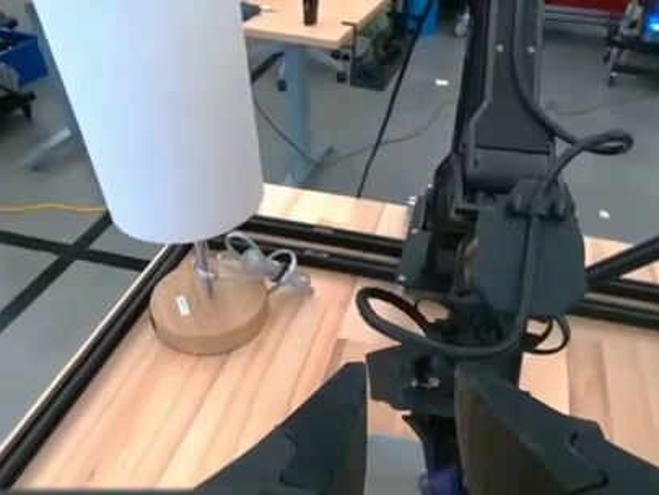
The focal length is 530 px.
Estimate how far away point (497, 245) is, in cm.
29.7
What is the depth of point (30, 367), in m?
1.621
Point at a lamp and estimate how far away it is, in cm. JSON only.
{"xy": [152, 56], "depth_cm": 39.4}
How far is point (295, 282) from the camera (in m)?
0.680
